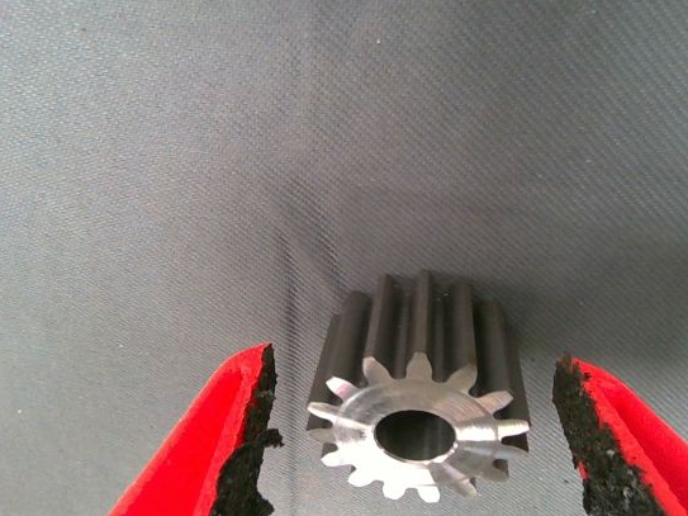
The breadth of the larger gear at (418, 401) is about 38 mm.
